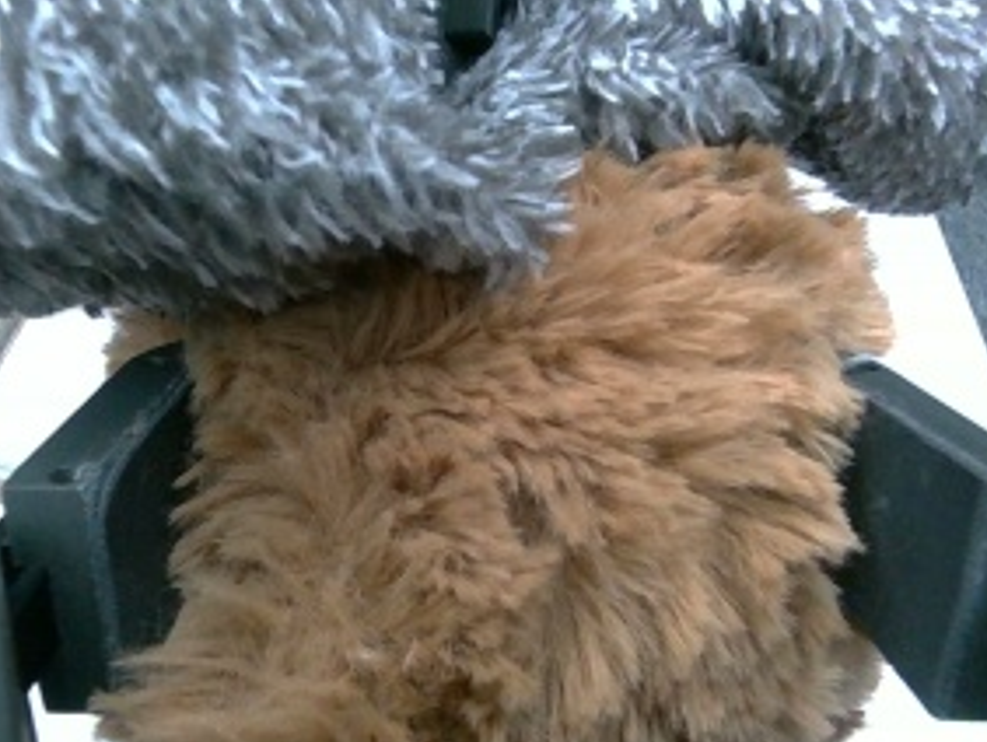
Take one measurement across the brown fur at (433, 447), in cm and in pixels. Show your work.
Real size ≈ 6.8 cm
Edges: (196, 446), (843, 451)
Size in pixels = √((843 − 196)² + (451 − 446)²) = 647 px
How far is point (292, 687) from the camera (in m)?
0.07
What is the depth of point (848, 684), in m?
0.08
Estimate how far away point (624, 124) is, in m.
0.10
